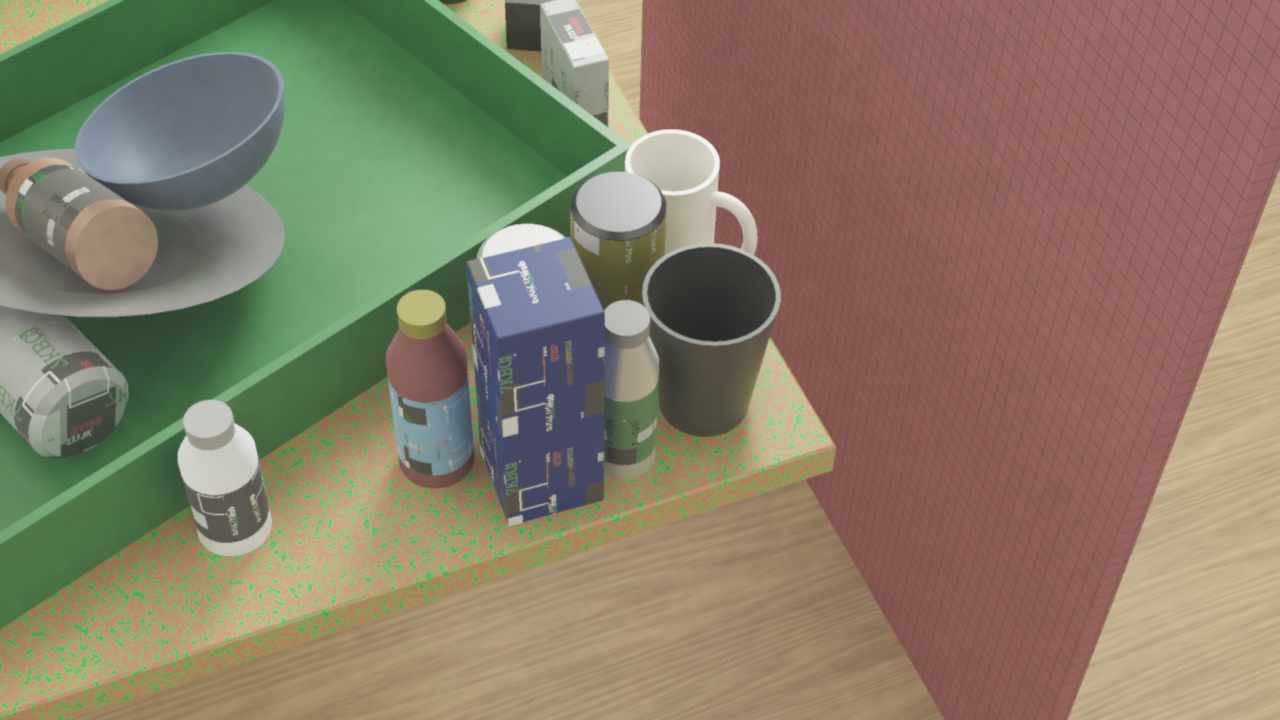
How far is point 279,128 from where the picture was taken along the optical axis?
1331 millimetres

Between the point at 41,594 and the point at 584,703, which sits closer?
the point at 41,594

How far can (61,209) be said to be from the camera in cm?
125.7

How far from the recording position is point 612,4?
283.8 centimetres

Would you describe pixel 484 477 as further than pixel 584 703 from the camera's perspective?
No

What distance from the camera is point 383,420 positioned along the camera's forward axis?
1308 mm

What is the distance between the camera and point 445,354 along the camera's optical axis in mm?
1185

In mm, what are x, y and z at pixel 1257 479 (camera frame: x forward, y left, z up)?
(2276, -750, -145)

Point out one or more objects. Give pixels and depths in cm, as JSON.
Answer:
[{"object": "bottle", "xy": [79, 221], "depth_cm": 123.9}]

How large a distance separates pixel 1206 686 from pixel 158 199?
1333 millimetres

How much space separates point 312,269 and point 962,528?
76.7cm

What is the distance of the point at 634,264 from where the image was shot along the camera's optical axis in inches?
50.51

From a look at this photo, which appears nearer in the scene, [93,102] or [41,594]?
[41,594]

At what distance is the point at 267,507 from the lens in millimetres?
1232

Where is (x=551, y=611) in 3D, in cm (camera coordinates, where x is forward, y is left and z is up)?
(213.5, 10.1, -28.7)

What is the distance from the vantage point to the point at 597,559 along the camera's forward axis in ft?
7.159

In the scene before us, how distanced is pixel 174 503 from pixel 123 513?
41mm

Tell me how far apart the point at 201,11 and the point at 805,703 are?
1004 millimetres
